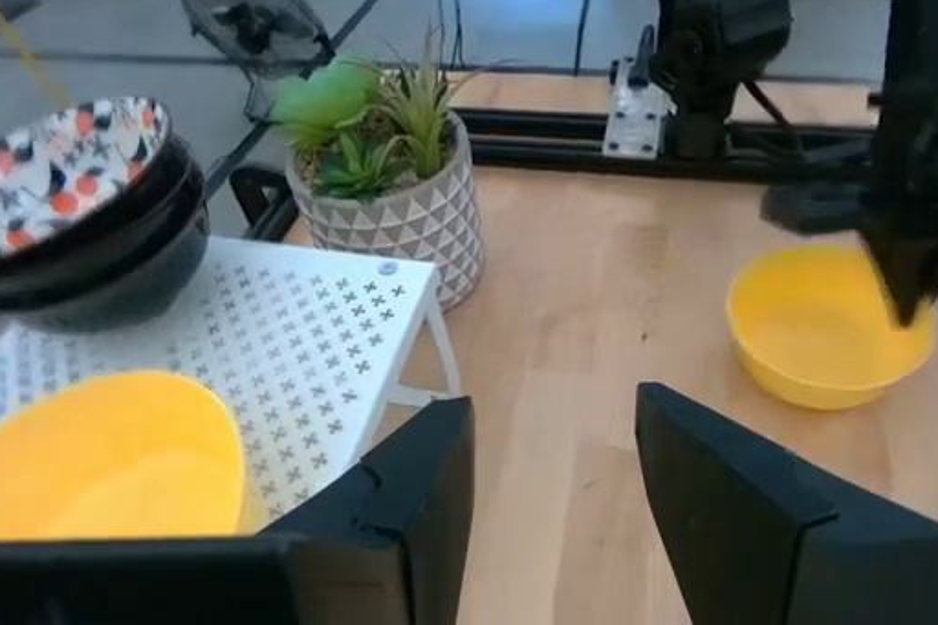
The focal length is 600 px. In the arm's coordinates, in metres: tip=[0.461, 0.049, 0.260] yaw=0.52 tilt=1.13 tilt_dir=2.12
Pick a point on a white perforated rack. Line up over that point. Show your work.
White perforated rack: at (297, 339)
Going straight down, the gripper lands: below the image
Gap right in the image ≈ -0.118 m
Gap up in the image ≈ 0.131 m
Image right, in the arm's axes = (cos(yaw), sin(yaw)) = (cos(0.52), sin(0.52)) = (0.868, 0.497)
Image up, in the arm's axes = (-sin(yaw), cos(yaw)) = (-0.497, 0.868)
Move = gap right * image right + gap up * image up = -0.118 * (0.868, 0.497) + 0.131 * (-0.497, 0.868) = (-0.168, 0.055) m
New position = tip + move = (0.461, 0.049) + (-0.168, 0.055) = (0.293, 0.104) m
Distance to move = sqrt((-0.168)^2 + 0.055^2) = 0.177 m
Lined up before the move (within 0.02 m)? 0.177 >= 0.02, so no
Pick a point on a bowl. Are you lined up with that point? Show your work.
Bowl: at (828, 323)
Going straight down, the gripper lands: below the image
Gap right in the image ≈ 0.213 m
Gap up in the image ≈ 0.224 m
Image right, in the arm's axes = (cos(yaw), sin(yaw)) = (cos(0.52), sin(0.52)) = (0.868, 0.497)
Image up, in the arm's axes = (-sin(yaw), cos(yaw)) = (-0.497, 0.868)
Move = gap right * image right + gap up * image up = 0.213 * (0.868, 0.497) + 0.224 * (-0.497, 0.868) = (0.074, 0.300) m
New position = tip + move = (0.461, 0.049) + (0.074, 0.300) = (0.535, 0.349) m
Distance to move = sqrt(0.074^2 + 0.300^2) = 0.309 m
Lined up (within 0.02 m)? 0.309 >= 0.02, so no
